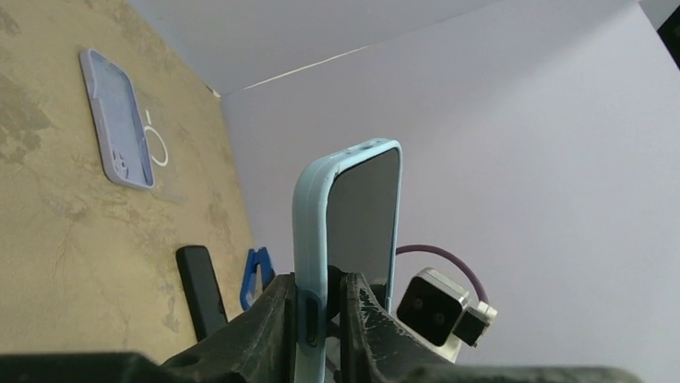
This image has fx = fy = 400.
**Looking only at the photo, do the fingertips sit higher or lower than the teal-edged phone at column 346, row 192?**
lower

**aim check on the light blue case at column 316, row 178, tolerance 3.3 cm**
no

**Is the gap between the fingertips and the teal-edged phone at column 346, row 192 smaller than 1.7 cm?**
no

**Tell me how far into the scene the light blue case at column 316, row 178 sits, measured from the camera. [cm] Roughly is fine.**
11 cm

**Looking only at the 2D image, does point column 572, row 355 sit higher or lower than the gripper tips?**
lower

